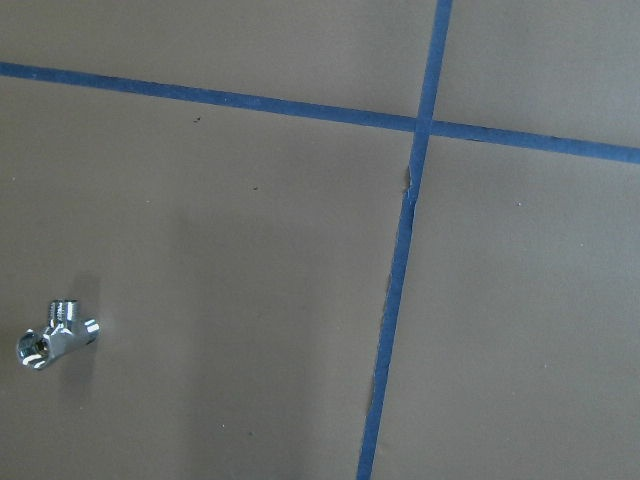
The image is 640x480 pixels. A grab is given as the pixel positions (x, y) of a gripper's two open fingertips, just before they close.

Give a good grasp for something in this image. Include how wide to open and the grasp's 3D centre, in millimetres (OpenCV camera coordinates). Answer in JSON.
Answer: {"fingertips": [[34, 325], [96, 339]], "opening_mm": 47, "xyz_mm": [-179, 66, 322]}

